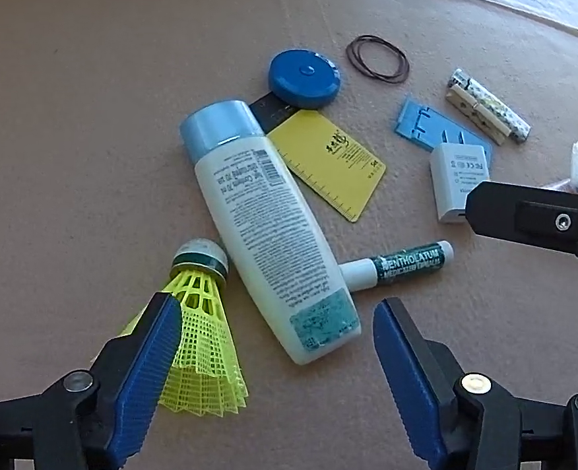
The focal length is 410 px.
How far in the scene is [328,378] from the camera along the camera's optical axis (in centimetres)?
19.3

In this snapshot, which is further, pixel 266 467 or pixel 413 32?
pixel 413 32

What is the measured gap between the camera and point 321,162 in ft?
0.803

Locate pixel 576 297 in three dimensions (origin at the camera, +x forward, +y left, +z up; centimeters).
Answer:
(24.2, -21.0, -5.1)

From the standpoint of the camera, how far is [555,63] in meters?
0.372

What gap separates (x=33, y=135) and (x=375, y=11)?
0.308 m

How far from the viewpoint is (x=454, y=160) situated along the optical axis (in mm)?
237

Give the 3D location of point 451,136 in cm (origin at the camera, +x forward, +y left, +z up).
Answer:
(27.3, -11.9, 7.0)

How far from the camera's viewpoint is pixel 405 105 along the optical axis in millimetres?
269

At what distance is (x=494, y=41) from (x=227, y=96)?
11.88 inches

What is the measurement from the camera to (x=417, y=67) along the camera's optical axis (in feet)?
1.004

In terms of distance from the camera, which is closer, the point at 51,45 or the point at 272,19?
the point at 51,45

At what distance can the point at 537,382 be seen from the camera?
0.210 meters

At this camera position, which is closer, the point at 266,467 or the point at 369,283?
the point at 266,467

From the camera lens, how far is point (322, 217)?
0.231m

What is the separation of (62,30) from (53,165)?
5.35 inches

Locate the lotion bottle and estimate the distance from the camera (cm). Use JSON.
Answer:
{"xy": [269, 233], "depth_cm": 19.1}

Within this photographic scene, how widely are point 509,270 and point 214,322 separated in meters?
0.193
